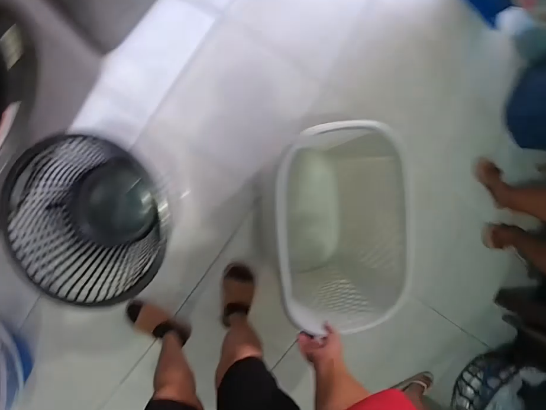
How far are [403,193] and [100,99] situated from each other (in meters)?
0.89

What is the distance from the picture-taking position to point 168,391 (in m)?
0.70

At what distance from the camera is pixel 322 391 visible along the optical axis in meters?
0.48

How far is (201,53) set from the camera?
1.03 meters

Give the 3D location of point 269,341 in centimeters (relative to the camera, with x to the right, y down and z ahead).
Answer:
(1.0, 45.1, 115.2)

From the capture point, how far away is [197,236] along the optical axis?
1.13m

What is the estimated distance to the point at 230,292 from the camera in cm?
111.2

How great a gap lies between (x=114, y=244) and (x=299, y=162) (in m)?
0.60

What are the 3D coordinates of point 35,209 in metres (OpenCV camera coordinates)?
(-0.580, 0.026, 0.767)

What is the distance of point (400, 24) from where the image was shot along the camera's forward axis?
43.56 inches

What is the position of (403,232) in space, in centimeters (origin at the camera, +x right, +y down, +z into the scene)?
(30.9, 7.0, 81.9)

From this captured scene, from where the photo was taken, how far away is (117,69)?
0.98 m

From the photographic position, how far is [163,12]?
3.208 feet

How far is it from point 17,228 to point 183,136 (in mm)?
562

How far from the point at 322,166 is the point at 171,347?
685 mm

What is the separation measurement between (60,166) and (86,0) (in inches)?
16.13

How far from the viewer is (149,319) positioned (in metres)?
1.05

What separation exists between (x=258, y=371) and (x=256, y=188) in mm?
604
